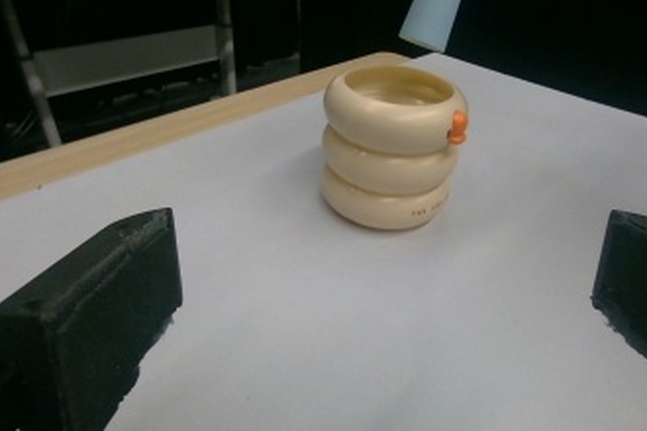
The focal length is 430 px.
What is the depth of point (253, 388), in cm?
21.0
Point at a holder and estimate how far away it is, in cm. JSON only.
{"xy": [391, 145], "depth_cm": 27.4}
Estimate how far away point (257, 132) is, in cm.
43.1
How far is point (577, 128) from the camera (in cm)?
50.4
